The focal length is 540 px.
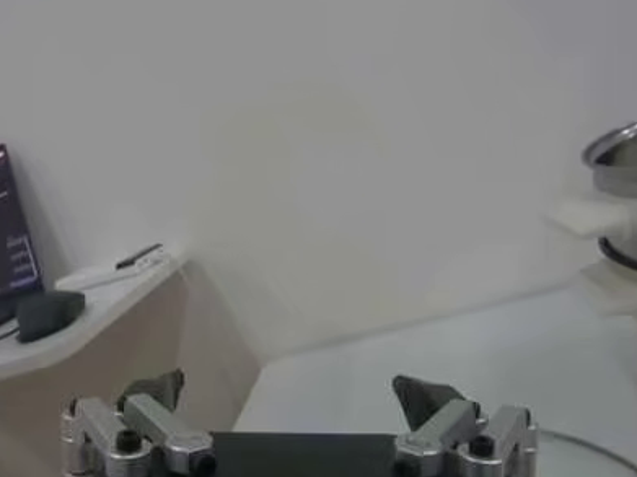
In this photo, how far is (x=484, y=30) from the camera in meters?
0.68

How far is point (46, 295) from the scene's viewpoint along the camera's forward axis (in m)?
0.60

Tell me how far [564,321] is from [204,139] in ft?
1.73

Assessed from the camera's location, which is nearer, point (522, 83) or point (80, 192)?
point (522, 83)

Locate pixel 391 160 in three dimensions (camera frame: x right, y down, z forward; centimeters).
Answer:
(9.6, -10.5, 73.7)

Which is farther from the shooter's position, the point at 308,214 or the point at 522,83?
the point at 308,214

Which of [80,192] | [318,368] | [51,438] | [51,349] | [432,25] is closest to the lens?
[51,349]

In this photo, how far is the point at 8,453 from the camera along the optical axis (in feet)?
3.15

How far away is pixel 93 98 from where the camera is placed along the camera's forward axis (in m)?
0.78

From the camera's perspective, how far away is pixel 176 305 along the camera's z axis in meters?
0.84

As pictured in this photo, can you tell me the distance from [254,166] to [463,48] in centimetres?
31.3

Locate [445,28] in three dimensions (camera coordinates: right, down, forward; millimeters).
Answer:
(156, -262, 690)

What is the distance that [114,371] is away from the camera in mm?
887

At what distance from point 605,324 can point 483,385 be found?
156mm

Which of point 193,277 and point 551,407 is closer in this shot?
point 551,407

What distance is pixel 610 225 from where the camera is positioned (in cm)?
36.8

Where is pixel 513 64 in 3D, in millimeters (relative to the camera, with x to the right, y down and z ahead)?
(239, -215, 688)

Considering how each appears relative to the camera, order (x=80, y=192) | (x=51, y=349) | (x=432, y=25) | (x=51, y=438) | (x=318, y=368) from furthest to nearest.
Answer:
(x=51, y=438) > (x=80, y=192) > (x=318, y=368) > (x=432, y=25) > (x=51, y=349)

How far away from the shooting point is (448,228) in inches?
29.40

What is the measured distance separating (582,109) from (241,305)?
529 millimetres

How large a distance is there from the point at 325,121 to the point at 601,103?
1.114 feet

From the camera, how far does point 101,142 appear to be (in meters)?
0.80

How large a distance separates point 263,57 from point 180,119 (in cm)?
15.0
